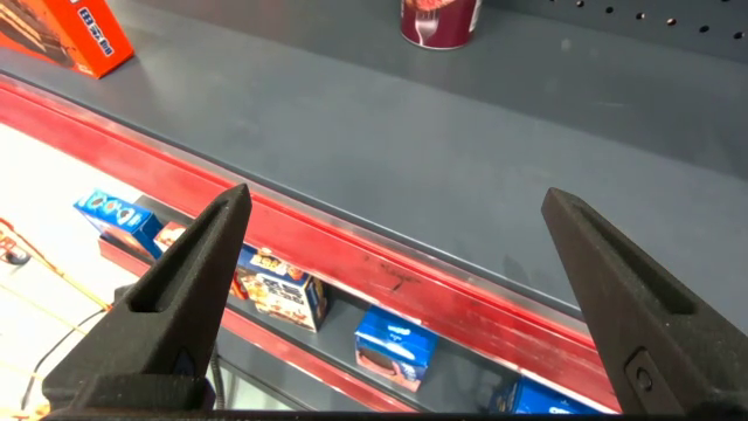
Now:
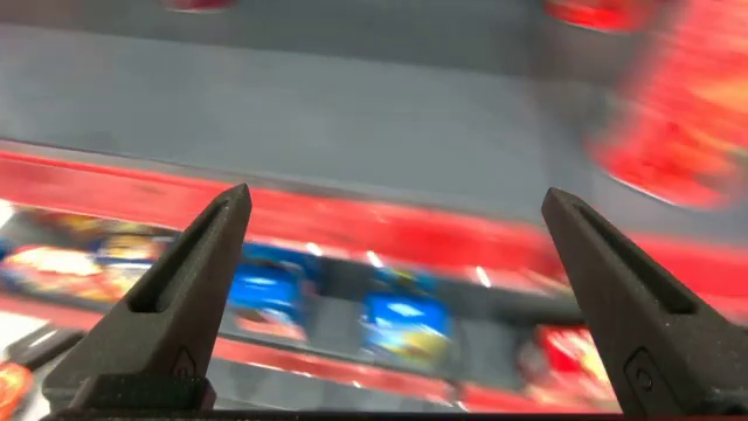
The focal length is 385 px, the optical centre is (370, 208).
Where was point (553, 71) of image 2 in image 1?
out of view
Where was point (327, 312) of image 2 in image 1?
[439, 363]
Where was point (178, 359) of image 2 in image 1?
on the gripper
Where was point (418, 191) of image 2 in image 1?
hidden
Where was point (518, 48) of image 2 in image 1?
out of view
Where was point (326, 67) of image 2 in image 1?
[556, 139]
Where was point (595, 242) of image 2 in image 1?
on the gripper
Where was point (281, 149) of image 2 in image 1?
[518, 235]
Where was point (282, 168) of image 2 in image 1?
[523, 262]
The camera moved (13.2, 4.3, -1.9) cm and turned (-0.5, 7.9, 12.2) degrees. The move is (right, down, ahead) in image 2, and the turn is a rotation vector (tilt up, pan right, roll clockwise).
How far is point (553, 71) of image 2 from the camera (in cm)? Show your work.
Same point in image 1: out of view, so can't triangulate
Depth: about 35.6 cm
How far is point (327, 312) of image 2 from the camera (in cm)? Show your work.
Same point in image 1: (439, 363)
Lens distortion: small
Corrected for the turn = (439, 363) rotated by (0.5, -7.9, -12.2) degrees = (415, 344)
Disparity in x = 415 - 327 = 88 px
Pixels from centre = 415 - 370 = 45 px
Depth = (focal length * move right - pixels from centre * move ahead) / disparity = (385 * 13.2 - 45 * (-1.9)) / 88 = (5082 - (-85.5)) / 88 = 5167.5 / 88 = 58.7 cm
